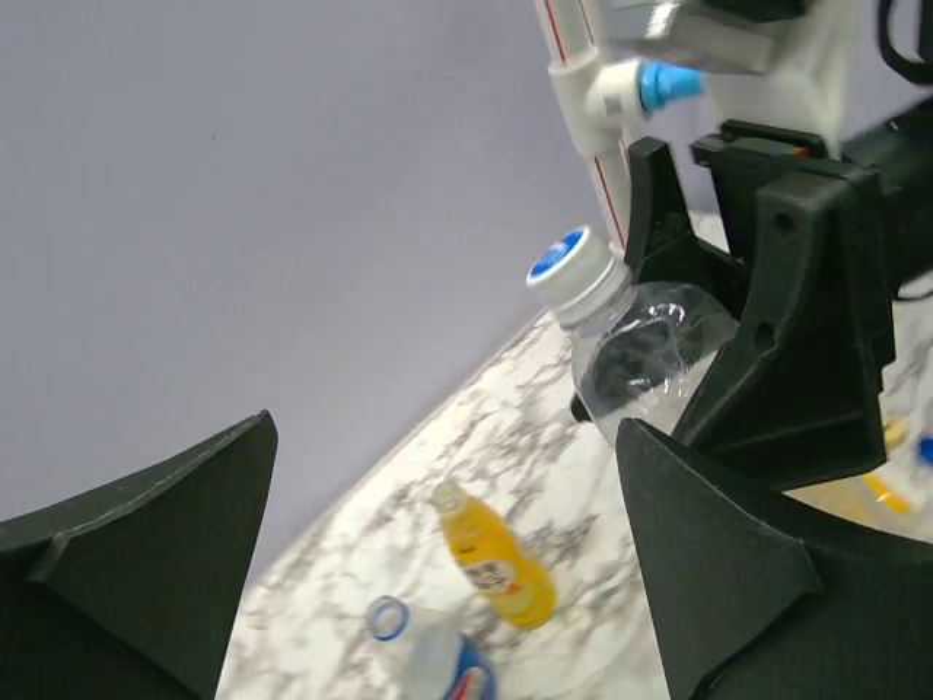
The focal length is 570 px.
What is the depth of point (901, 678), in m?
0.053
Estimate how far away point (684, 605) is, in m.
0.102
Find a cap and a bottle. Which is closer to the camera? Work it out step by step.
Cap: at (578, 276), depth ≈ 20.0 cm
Bottle: at (503, 572), depth ≈ 53.8 cm
Depths: 20.0 < 53.8
Closer to the camera: cap
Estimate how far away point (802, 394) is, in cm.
18.2
